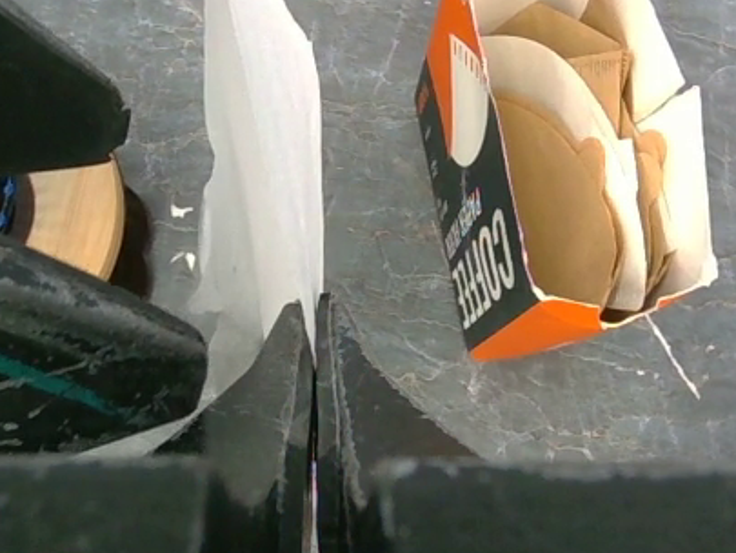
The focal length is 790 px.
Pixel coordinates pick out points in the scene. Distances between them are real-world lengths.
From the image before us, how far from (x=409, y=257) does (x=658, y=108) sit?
0.14 meters

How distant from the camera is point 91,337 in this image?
0.08 metres

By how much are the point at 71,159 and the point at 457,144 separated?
0.711ft

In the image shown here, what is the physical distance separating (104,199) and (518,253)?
145 mm

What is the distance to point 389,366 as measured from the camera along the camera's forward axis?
36.4 cm

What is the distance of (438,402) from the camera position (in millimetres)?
361

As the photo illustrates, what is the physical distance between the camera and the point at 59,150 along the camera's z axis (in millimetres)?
119

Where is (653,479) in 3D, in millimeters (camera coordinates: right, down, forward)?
(12, 9, 35)

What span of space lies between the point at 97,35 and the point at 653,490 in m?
0.41

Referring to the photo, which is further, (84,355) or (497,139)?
(497,139)

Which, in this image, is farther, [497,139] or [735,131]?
[735,131]

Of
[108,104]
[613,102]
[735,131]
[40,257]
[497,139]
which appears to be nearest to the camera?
[40,257]

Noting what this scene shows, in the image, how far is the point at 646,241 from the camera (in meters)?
0.27

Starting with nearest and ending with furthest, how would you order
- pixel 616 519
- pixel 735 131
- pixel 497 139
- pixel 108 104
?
pixel 616 519 → pixel 108 104 → pixel 497 139 → pixel 735 131

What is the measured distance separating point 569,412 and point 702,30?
20.8 cm

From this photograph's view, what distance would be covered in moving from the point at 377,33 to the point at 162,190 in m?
0.14

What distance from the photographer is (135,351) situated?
0.08 meters

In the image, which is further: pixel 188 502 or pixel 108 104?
pixel 108 104

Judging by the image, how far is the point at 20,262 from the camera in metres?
0.07

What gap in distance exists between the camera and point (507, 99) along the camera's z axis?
1.039 ft

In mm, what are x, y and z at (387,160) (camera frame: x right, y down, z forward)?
(9, -57, 383)

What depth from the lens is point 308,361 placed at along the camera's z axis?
0.372ft

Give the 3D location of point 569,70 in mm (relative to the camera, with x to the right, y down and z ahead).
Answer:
(74, -77, 291)
